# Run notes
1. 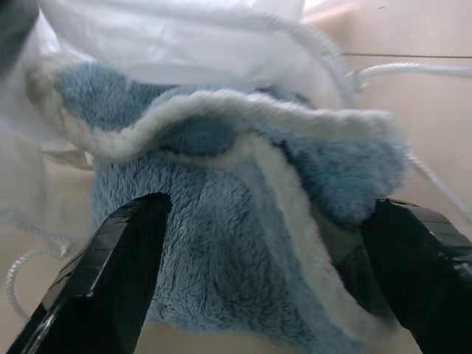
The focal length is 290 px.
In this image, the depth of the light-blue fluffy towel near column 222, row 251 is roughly 9.3 centimetres.
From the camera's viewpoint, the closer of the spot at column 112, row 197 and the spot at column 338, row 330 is the spot at column 338, row 330.
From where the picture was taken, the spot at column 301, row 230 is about 7.6 centimetres away.
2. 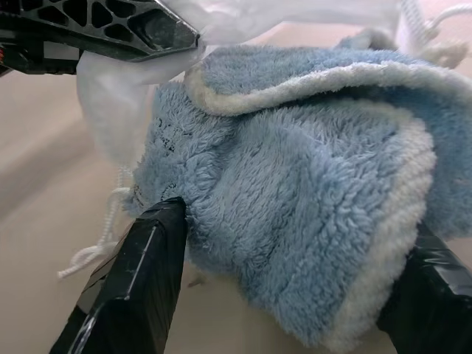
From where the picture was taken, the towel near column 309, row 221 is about 6.4 centimetres away.
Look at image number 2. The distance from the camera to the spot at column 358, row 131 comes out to 6.6 centimetres.
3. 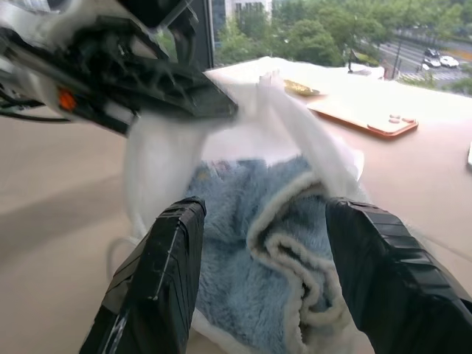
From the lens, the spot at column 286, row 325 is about 12.5 centimetres away.
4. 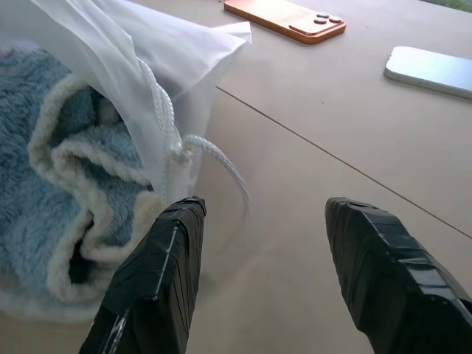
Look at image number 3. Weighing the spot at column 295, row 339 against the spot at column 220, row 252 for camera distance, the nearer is the spot at column 295, row 339.
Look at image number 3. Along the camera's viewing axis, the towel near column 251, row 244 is 14.9 centimetres out.
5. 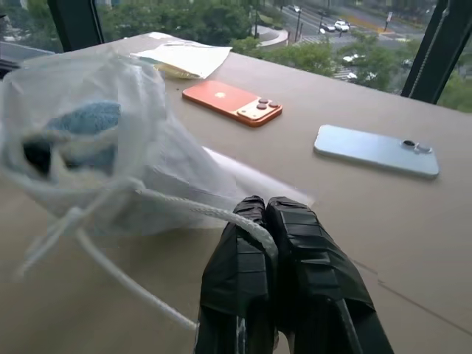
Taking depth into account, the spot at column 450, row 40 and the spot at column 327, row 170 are 57.5 centimetres apart.
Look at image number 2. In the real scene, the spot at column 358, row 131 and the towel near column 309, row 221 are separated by 2.4 centimetres, point to point.
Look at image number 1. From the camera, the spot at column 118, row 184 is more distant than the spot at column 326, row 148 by 3.2 centimetres.
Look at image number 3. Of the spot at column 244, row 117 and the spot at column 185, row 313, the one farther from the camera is the spot at column 244, row 117.
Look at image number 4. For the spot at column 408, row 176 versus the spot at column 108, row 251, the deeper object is the spot at column 408, row 176.
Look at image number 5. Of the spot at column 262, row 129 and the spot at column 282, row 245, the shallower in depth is the spot at column 282, row 245.
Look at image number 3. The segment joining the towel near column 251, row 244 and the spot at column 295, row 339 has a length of 4.7 centimetres.
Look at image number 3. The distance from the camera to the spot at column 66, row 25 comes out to 14.7 centimetres.
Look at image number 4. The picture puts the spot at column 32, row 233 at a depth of 11.4 centimetres.
